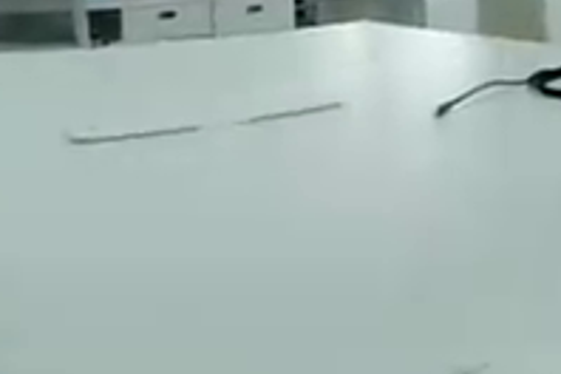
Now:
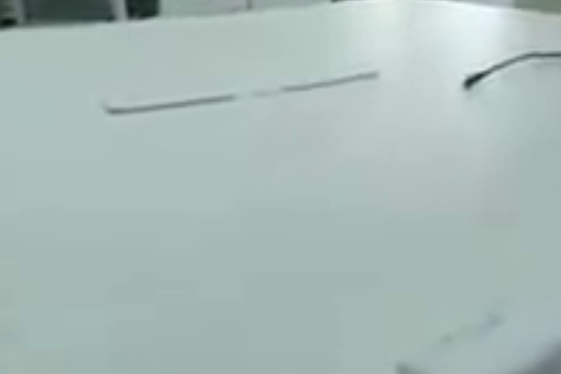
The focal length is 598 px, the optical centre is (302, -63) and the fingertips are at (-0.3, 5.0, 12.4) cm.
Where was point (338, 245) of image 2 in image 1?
[312, 286]
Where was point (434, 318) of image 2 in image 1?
[417, 364]
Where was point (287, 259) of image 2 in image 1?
[260, 301]
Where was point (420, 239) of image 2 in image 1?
[397, 278]
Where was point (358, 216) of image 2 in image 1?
[331, 255]
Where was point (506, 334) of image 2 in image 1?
out of view
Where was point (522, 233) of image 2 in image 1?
[502, 270]
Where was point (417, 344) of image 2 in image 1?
out of view
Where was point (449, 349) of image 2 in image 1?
out of view
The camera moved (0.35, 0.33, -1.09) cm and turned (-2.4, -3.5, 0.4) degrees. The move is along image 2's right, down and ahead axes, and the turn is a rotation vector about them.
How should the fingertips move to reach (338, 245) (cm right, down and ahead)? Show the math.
Match in image 1: (312, 286)
Lens distortion: too large to triangulate
Depth by eye ≈ 27.4 cm
Right of the camera ≈ 1.8 cm
Down from the camera ≈ 15.6 cm
From the fingertips = (right, down, depth) − fingertips = (1.8, 15.6, 27.4) − (-0.3, 5.0, 12.4) = (2.1, 10.6, 15.0) cm
Between the fingers? no
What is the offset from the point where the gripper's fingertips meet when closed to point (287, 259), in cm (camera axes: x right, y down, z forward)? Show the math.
Match in image 1: (260, 301)
Lens distortion: too large to triangulate
Depth by eye ≈ 26.3 cm
Right of the camera ≈ -0.7 cm
Down from the camera ≈ 15.8 cm
From the fingertips = (right, down, depth) − fingertips = (-0.7, 15.8, 26.3) − (-0.3, 5.0, 12.4) = (-0.4, 10.8, 13.9) cm
Between the fingers? no
